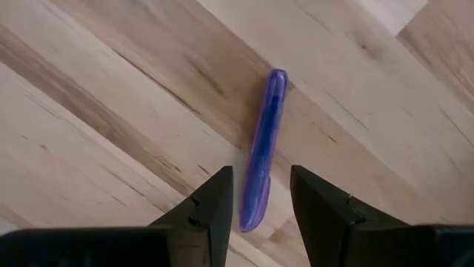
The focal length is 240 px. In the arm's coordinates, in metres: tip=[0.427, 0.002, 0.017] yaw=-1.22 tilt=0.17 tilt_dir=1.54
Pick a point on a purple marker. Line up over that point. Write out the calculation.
Purple marker: at (264, 148)
Spot straight below the gripper: (267, 160)
Error right in the picture ~ -0.001 m
Error up in the picture ~ 0.006 m
Picture right, in the arm's axes = (cos(yaw), sin(yaw)) = (cos(-1.22), sin(-1.22)) = (0.344, -0.939)
Picture up, in the arm's axes = (-sin(yaw), cos(yaw)) = (0.939, 0.344)
Move = error right * picture right + error up * picture up = -0.001 * (0.344, -0.939) + 0.006 * (0.939, 0.344) = (0.005, 0.003) m
New position = tip + move = (0.427, 0.002) + (0.005, 0.003) = (0.432, 0.005) m
Distance to move = sqrt(0.005**2 + 0.003**2) = 0.006 m
Lined up before moving (within 0.02 m)? 0.006 < 0.02, so yes
